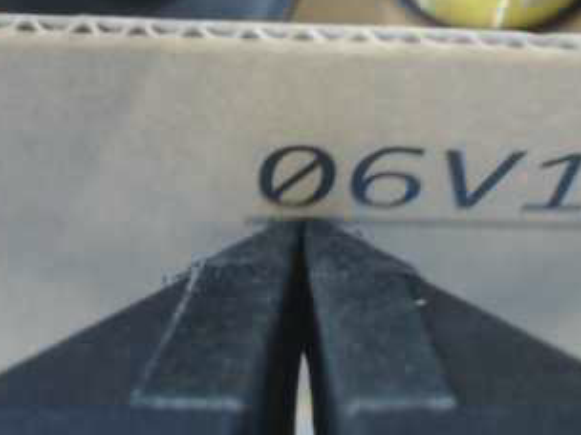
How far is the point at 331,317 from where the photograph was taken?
0.12m

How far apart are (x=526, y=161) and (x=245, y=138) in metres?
0.03

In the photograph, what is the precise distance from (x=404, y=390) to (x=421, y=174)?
0.06m

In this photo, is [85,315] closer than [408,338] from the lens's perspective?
No

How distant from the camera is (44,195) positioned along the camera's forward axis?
152 millimetres

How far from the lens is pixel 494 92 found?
0.14m

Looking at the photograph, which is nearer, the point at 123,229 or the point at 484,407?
the point at 484,407

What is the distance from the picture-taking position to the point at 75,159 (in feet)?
0.48

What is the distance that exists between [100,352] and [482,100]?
5.4 centimetres

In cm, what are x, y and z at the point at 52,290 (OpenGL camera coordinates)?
(-3.2, -1.0, -17.0)

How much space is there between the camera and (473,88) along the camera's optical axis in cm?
13.7

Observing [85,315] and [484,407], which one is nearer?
[484,407]

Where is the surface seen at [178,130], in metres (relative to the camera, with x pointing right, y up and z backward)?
(-0.013, 0.010, -0.142)

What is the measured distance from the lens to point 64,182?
149 millimetres

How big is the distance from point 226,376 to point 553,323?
91 millimetres

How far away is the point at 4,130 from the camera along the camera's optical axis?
0.462 ft

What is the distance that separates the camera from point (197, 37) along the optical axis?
129 millimetres

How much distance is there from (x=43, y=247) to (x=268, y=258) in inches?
1.36

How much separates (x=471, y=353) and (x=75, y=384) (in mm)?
34

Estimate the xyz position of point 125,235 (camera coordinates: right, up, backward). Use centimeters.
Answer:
(-2.1, -0.2, -15.9)

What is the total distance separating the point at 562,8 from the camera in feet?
1.33
